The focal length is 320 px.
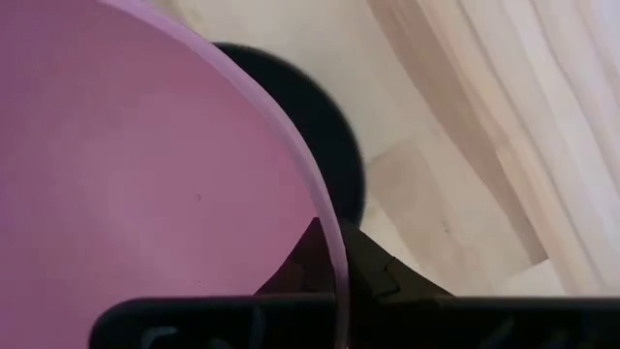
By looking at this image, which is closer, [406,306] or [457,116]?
[406,306]

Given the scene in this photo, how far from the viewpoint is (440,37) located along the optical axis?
20.8 cm

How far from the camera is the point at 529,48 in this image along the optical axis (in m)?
0.209

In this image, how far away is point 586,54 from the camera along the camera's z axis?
0.209 meters

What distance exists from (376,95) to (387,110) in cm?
1.3

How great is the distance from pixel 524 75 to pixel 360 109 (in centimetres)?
11.4

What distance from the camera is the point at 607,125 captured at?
221mm

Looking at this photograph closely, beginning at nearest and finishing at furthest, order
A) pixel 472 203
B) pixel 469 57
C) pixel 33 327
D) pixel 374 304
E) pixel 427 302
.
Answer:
1. pixel 427 302
2. pixel 374 304
3. pixel 33 327
4. pixel 469 57
5. pixel 472 203

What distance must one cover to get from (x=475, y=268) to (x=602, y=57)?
6.77 inches

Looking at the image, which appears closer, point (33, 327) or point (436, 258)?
point (33, 327)

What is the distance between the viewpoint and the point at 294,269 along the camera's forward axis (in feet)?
0.225

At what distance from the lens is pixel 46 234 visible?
129 mm

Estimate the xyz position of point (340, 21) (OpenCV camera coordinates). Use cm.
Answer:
(2.1, -10.3, 20.7)

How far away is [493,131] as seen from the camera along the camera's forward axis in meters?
0.225

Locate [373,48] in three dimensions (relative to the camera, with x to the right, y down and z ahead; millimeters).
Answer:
(44, -86, 211)

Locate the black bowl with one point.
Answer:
[325,126]

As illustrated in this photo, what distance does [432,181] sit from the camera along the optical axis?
236mm

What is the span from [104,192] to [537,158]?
272 mm
